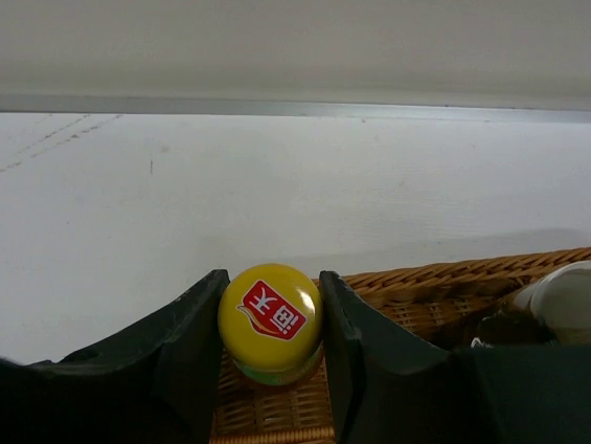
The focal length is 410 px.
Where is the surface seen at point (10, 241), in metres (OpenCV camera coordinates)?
(-0.277, 0.019, 0.387)

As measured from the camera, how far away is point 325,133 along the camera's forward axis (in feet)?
1.438

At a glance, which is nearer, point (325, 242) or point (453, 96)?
point (325, 242)

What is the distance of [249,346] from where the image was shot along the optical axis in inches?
4.29

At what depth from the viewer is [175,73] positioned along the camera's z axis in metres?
0.437

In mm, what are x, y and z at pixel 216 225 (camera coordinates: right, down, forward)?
(-77, 4, 394)

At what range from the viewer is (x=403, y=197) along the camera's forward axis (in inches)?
16.01

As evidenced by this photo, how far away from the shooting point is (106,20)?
374 millimetres

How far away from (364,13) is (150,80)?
236 mm

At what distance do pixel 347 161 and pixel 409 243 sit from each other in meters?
0.105

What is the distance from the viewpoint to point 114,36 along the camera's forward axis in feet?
1.283

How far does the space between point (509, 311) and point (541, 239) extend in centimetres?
19.3

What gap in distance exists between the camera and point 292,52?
1.341 ft

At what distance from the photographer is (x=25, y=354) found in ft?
1.127

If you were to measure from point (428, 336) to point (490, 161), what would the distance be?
19.9cm

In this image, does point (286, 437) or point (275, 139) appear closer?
point (286, 437)

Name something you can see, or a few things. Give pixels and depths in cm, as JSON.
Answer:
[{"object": "red sauce bottle", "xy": [270, 313], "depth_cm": 11.1}, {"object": "metal strip", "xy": [294, 107], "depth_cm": 45.3}]

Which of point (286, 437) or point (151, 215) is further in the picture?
point (151, 215)
